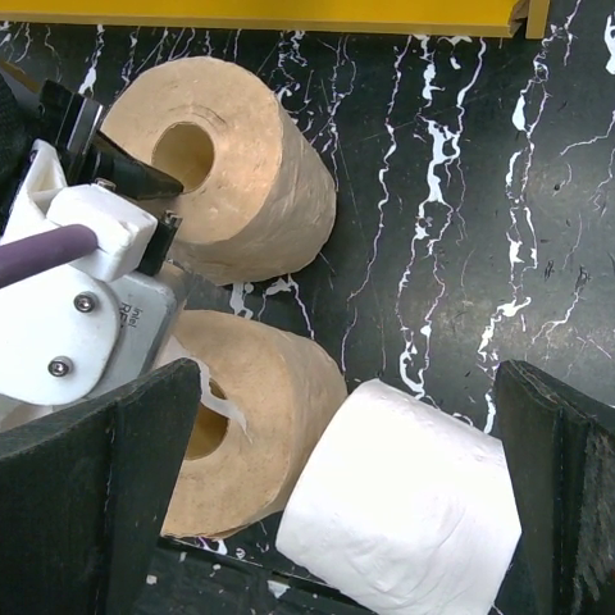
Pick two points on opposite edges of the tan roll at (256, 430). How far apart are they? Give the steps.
Actual span ≈ 9.4 cm
Edge pixels: (251, 521), (263, 324)
Span in the image = √((263 − 251)² + (521 − 324)²) = 197 px
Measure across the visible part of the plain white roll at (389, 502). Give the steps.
Actual span ≈ 9.8 cm
Edge pixels: (309, 462), (508, 561)
Span in the image = √((508 − 309)² + (561 − 462)²) = 222 px
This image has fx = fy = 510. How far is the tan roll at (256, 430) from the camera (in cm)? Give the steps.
Distance = focal length × actual span / span in the image = 510 × 9.4 / 197 = 24.3 cm
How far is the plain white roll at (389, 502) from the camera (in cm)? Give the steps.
Distance = focal length × actual span / span in the image = 510 × 9.8 / 222 = 22.5 cm
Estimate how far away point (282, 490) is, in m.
0.237
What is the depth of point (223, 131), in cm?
26.9
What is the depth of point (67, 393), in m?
0.140
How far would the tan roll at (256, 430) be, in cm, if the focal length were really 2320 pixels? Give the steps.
Distance = focal length × actual span / span in the image = 2320 × 9.4 / 197 = 110.7 cm
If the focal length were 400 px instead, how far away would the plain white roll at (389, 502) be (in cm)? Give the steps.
Distance = focal length × actual span / span in the image = 400 × 9.8 / 222 = 17.7 cm
